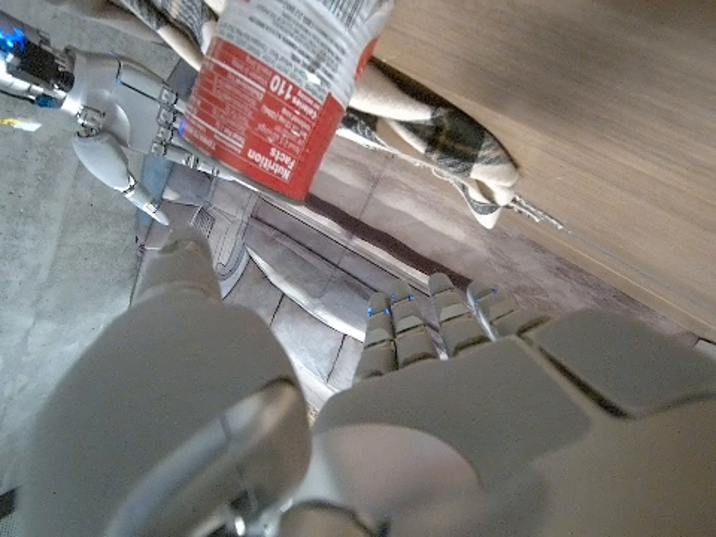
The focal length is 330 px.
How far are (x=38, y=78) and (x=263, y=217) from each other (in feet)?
1.905

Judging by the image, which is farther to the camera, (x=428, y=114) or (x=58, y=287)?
(x=58, y=287)

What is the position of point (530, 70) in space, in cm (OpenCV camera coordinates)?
(7.8, -8.2, 15.2)

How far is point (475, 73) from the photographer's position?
0.603 ft

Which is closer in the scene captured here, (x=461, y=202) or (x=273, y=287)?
(x=461, y=202)

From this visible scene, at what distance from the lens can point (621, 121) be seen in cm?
14.8

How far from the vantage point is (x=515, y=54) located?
0.148 metres

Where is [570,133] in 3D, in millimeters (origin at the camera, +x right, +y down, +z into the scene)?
(116, -68, 184)

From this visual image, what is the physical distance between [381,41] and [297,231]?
65.4cm

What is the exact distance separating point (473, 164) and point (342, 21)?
16.0cm

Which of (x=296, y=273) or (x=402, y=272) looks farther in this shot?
(x=296, y=273)

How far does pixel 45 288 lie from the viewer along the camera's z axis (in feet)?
3.073

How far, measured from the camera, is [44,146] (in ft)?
2.548

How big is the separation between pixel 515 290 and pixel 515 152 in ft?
1.501

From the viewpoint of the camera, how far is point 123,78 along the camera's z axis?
0.367 meters

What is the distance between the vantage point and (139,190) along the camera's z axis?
1.391 ft

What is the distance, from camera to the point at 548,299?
64.2 centimetres

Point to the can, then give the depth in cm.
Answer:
(279, 90), 13.8 cm
